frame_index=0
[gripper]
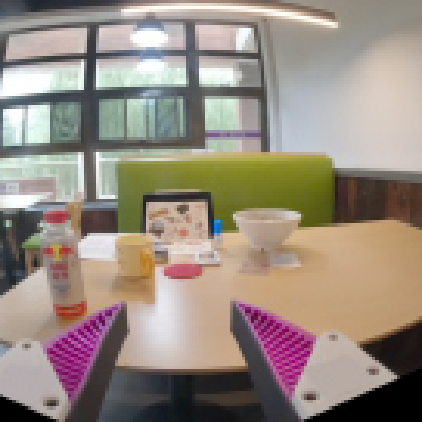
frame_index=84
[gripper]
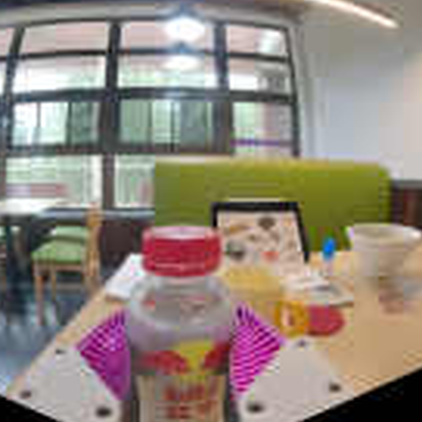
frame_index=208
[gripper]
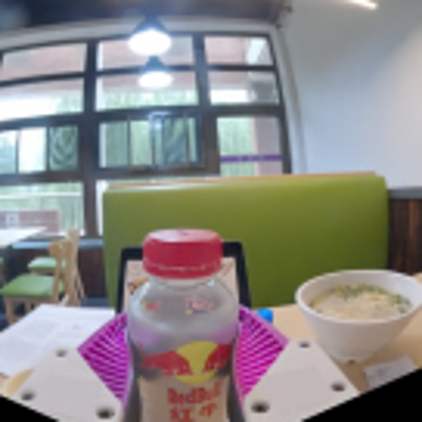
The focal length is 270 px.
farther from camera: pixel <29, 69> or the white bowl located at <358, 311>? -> Pixel <29, 69>
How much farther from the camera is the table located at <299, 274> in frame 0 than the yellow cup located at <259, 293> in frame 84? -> 27.0 centimetres
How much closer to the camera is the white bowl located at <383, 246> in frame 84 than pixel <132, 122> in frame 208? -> 233.3 centimetres
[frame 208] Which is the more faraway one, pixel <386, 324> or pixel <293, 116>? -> Pixel <293, 116>
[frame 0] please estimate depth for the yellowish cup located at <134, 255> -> ~55.9 centimetres
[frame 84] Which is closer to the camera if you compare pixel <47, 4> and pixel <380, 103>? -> Pixel <380, 103>
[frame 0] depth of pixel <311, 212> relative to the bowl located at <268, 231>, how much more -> ~86.9 centimetres
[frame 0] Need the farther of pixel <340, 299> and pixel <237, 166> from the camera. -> Pixel <237, 166>
